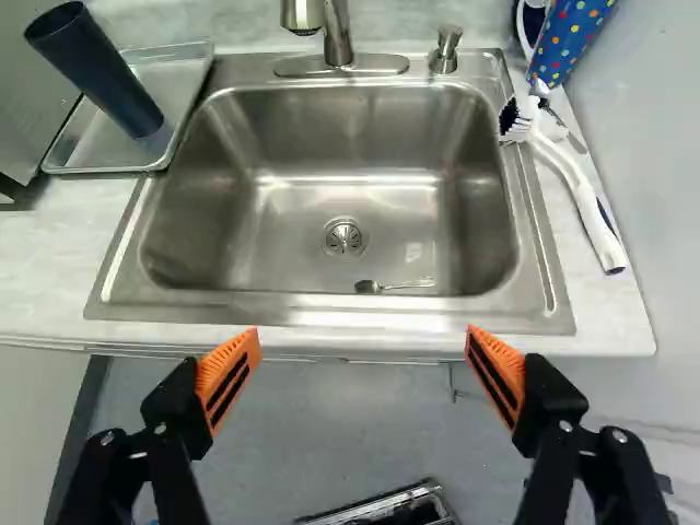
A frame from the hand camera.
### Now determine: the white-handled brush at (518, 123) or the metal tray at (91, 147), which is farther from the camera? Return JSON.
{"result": "metal tray"}

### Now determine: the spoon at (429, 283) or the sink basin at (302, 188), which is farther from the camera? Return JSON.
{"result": "sink basin"}

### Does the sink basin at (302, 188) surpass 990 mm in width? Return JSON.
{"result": false}

